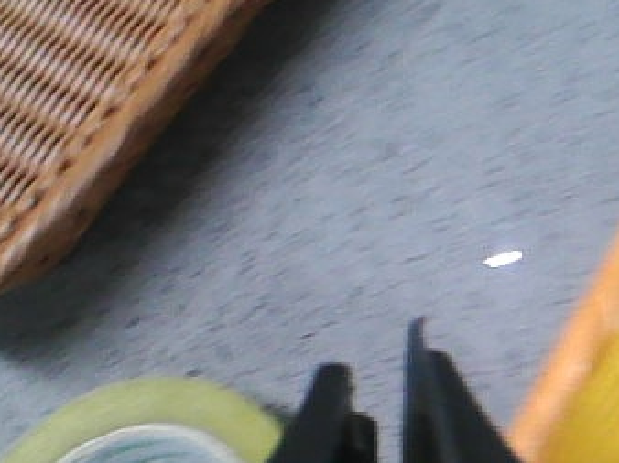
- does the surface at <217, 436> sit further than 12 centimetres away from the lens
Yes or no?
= Yes.
